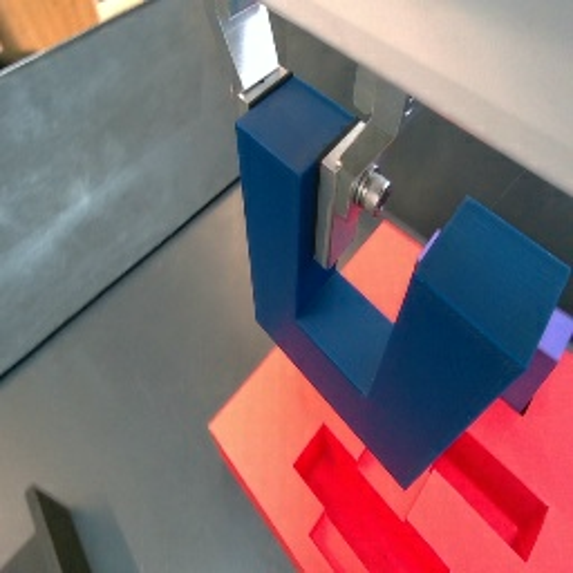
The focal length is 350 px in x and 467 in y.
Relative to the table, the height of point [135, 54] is 120 millimeters.
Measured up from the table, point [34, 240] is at 55 millimeters.
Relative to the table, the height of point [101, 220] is 40 millimeters.
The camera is 309 millimeters above the table.
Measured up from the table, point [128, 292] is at 0 millimeters.
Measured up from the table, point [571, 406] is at 55 millimeters.
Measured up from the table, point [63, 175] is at 78 millimeters.
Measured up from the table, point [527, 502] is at 41 millimeters.
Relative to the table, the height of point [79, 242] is 38 millimeters.
